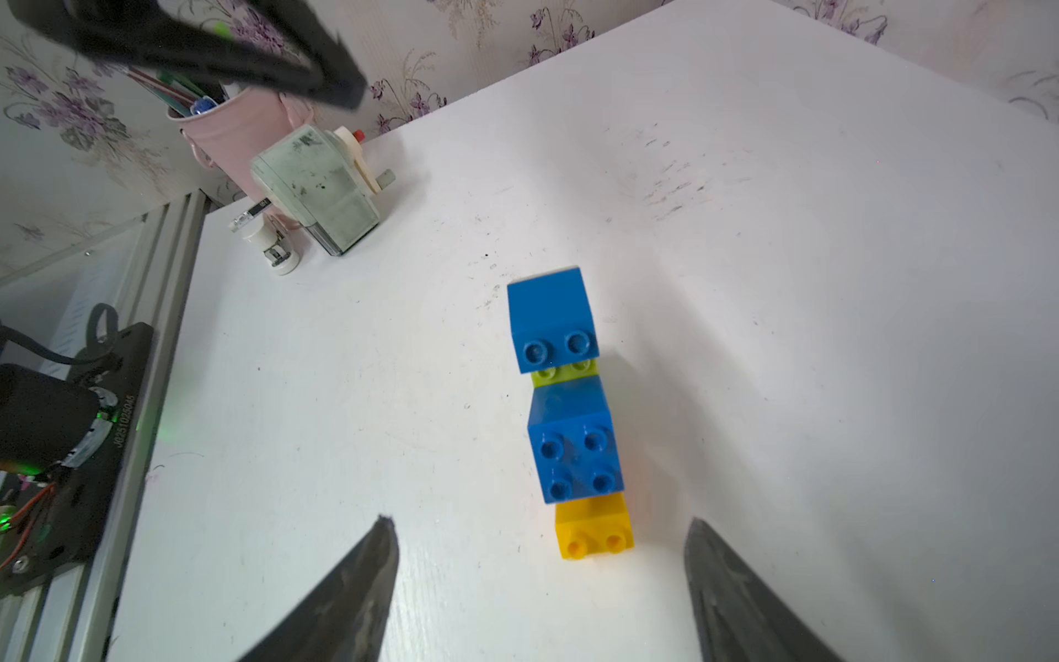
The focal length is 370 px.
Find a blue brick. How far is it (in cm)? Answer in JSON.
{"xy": [579, 426], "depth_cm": 13.9}
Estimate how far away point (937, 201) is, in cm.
25.3
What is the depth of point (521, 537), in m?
0.202
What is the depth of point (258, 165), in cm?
29.2
